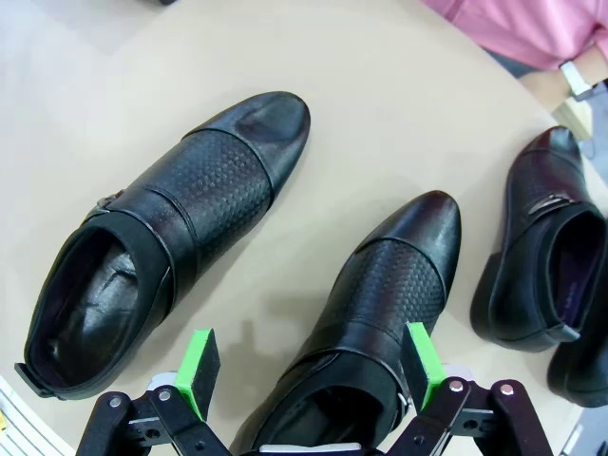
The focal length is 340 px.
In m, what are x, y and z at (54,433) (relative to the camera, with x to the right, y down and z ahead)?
(-0.219, 0.174, 0.206)

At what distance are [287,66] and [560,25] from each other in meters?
0.31

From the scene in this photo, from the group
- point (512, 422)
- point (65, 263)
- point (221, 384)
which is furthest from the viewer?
point (221, 384)

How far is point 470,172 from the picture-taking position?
0.30 metres

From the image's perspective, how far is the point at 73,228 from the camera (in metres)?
0.24

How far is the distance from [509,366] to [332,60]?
339 millimetres

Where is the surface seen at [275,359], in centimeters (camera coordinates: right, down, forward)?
(-2.2, 9.5, 24.8)

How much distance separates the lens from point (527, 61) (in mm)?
323

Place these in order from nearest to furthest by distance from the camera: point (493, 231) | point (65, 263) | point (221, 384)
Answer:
point (65, 263)
point (221, 384)
point (493, 231)

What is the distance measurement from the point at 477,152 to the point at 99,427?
351mm

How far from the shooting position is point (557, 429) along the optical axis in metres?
0.27

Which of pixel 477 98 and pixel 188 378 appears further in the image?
pixel 477 98

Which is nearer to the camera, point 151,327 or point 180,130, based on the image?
point 151,327

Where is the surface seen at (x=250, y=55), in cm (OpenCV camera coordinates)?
(-4.9, -16.4, 28.3)

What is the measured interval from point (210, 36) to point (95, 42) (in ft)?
0.41

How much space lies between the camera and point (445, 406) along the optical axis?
84mm

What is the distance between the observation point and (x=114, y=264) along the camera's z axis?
0.17m

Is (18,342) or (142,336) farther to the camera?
(18,342)

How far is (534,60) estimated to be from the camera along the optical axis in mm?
317

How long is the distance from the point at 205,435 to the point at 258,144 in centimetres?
18.6

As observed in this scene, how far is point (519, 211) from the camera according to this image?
26.1 centimetres

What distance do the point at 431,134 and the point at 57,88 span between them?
36.5 centimetres

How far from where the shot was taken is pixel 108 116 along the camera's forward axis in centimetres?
25.6
